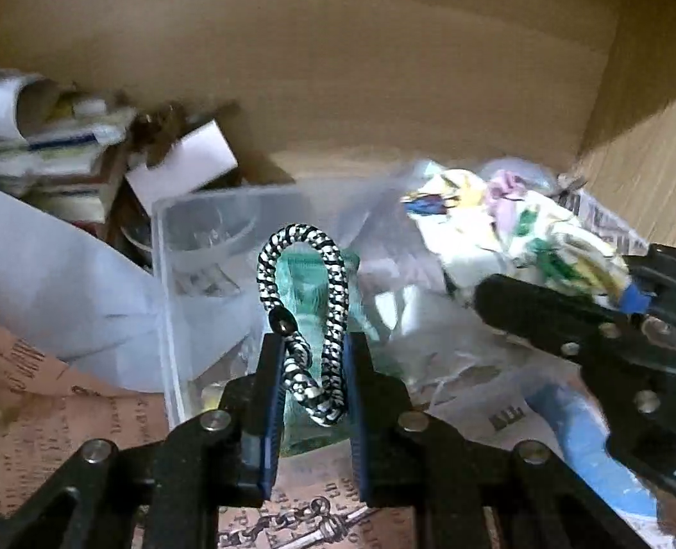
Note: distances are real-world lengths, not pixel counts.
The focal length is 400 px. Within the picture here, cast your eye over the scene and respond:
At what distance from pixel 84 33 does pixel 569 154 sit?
54.1 centimetres

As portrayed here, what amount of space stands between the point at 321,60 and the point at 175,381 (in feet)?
0.868

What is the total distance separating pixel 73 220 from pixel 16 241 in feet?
0.144

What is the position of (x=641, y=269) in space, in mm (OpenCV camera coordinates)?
(114, 0, 115)

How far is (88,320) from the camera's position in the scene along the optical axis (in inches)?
7.96

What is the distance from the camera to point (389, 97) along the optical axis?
0.324m

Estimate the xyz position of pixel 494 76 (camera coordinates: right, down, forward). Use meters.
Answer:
(0.159, -0.193, 0.335)

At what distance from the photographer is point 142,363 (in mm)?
206

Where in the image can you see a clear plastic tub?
(215,243)

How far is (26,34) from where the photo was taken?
18.4 cm

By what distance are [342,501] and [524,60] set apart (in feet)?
1.344

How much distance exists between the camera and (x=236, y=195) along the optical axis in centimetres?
23.0

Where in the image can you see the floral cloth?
(530, 229)

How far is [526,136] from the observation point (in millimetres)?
397

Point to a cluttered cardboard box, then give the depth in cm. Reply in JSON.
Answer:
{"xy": [381, 88], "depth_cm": 31.7}

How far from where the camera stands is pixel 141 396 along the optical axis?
0.642 feet

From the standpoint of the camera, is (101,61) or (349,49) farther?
(349,49)

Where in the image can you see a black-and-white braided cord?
[319, 294]

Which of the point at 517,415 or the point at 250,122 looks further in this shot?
the point at 250,122

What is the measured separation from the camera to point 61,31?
0.644 feet

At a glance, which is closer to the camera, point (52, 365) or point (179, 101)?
point (52, 365)
